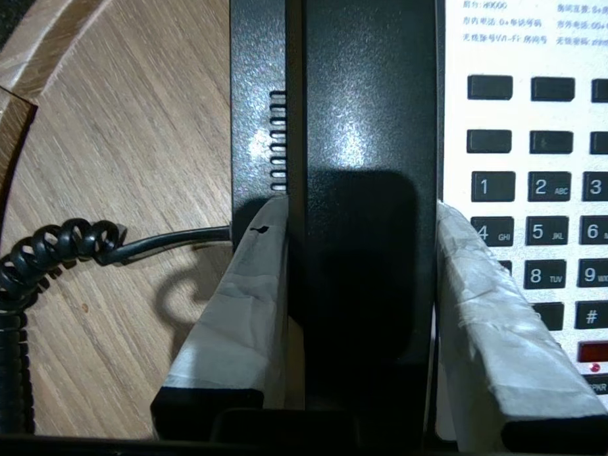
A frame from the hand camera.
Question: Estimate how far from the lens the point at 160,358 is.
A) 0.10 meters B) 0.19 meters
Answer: B) 0.19 meters

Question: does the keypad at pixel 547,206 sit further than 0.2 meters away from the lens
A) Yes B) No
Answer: B) No

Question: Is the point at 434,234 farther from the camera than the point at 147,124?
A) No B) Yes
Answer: A) No

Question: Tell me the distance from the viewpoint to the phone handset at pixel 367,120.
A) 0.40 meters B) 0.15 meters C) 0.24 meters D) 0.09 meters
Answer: D) 0.09 meters

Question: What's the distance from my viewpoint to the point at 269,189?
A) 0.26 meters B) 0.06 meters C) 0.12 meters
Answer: C) 0.12 meters

